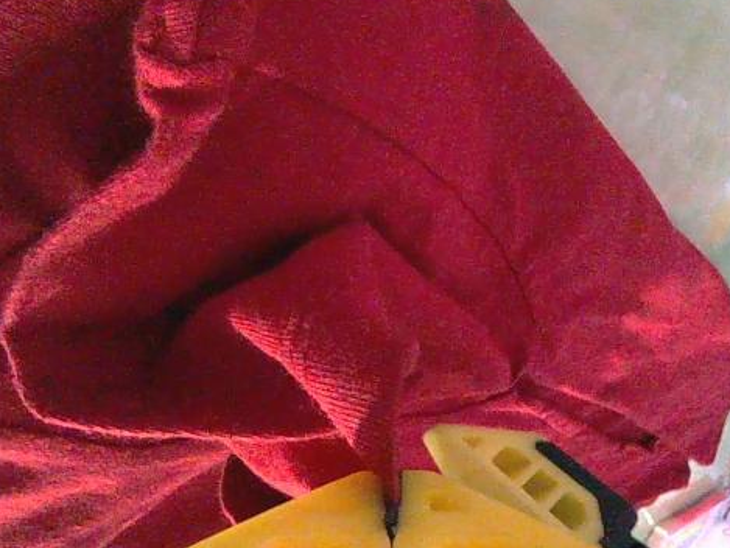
Input: Is the spot at pixel (438, 419) or is the spot at pixel (449, 242) the farther one from the camera?
Output: spot at pixel (438, 419)
Input: Which one is more distant from the lens: the spot at pixel (652, 365) or the spot at pixel (593, 144)?
Output: spot at pixel (652, 365)
Input: Depth reading at the spot at pixel (168, 519)? Use m.
Output: 0.202
Input: Is the spot at pixel (120, 427) at a shallower depth than the spot at pixel (606, 106)?
Output: yes
